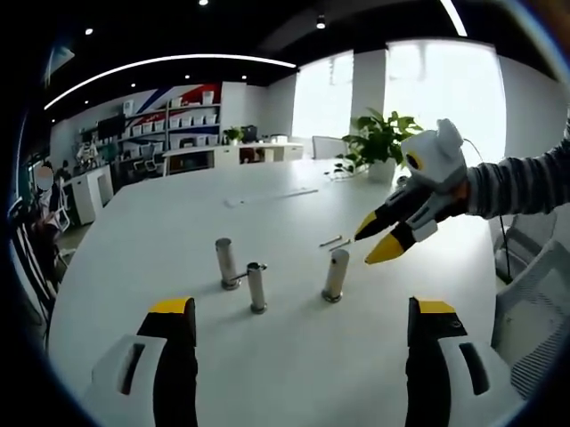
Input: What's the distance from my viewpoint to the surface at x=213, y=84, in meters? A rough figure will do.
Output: Around 4.03 m
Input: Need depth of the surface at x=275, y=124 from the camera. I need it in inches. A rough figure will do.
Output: Around 192 in
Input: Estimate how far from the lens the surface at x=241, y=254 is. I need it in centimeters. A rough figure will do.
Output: Around 28 cm
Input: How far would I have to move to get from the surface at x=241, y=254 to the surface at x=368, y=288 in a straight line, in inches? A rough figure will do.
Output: Around 8 in
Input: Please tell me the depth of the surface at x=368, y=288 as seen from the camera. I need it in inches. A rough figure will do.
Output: Around 9 in
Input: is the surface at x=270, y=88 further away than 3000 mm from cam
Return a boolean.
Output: True
